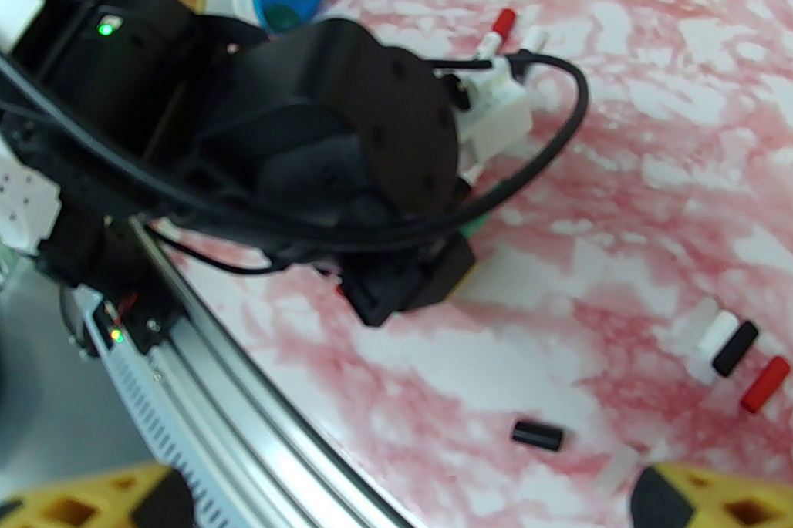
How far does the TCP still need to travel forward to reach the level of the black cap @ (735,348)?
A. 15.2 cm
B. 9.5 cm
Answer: A
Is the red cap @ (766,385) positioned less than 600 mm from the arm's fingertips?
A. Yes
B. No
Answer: A
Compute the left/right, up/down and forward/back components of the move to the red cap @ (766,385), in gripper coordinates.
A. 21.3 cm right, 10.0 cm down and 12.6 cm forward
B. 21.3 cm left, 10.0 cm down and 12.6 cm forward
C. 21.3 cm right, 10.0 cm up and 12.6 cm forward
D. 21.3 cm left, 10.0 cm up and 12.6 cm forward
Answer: A
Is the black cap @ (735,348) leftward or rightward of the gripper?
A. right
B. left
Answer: A
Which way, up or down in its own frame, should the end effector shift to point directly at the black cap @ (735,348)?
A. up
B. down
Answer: B
